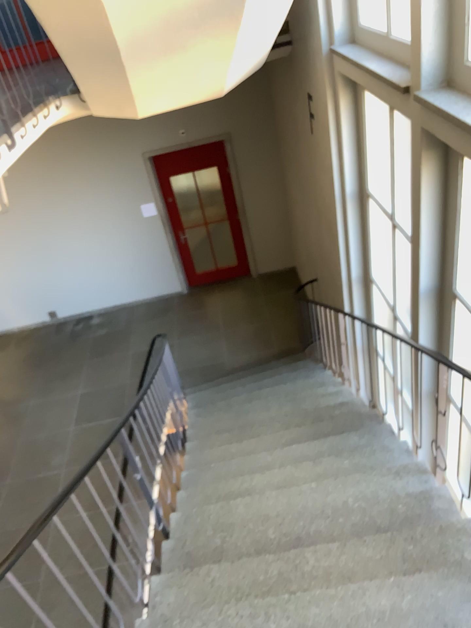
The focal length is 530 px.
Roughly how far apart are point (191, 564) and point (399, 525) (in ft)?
3.54

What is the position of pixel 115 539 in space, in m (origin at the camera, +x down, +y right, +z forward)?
(0.96, -0.49, 2.21)

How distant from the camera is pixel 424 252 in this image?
3.22m

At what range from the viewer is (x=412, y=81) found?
2658 mm

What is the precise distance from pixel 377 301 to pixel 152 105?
2540mm

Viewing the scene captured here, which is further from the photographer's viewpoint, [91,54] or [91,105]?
[91,105]

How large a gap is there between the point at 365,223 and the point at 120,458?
307cm

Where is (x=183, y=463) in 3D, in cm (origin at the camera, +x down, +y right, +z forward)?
(119, -38, 405)

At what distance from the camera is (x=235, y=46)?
372cm

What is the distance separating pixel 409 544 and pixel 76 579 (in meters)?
1.55

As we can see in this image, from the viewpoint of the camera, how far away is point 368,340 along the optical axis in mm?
4508

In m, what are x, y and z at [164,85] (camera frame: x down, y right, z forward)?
(-1.68, -0.53, 4.05)

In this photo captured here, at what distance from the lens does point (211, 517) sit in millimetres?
3174

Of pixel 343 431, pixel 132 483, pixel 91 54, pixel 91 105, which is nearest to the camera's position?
pixel 132 483

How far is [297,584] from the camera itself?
2387 mm

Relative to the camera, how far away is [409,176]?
10.1 feet

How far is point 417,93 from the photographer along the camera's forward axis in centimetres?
264

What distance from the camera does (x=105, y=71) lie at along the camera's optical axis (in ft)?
11.8

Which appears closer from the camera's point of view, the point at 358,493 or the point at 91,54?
the point at 358,493

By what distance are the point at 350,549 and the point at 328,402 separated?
2.25 m

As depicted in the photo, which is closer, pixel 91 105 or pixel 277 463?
pixel 277 463

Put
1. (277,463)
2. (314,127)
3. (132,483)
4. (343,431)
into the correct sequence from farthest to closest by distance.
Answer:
(314,127) > (343,431) > (277,463) > (132,483)

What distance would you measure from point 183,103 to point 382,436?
3121 millimetres
